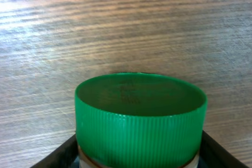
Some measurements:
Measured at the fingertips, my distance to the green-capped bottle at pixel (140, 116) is 42 millimetres.
